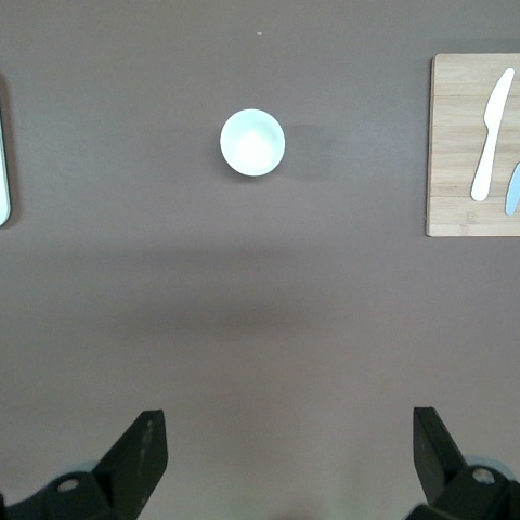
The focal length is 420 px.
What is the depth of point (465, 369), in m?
0.63
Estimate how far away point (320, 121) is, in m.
0.56
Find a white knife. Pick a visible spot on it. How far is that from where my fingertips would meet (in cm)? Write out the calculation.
Where the fingertips would meet: pixel (289, 414), depth: about 16.4 cm
White knife: pixel (498, 98), depth: about 54.8 cm
Ahead = object depth - fingertip depth = 54.8 - 16.4 = 38.4 cm
Right of the fingertips: about 25.0 cm
Down from the fingertips: about -27.5 cm
Total distance = sqrt(ahead^2 + right^2 + down^2) = sqrt(38.4^2 + 25.0^2 + (-27.5)^2) = 53.4 cm
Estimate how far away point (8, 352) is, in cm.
62.2
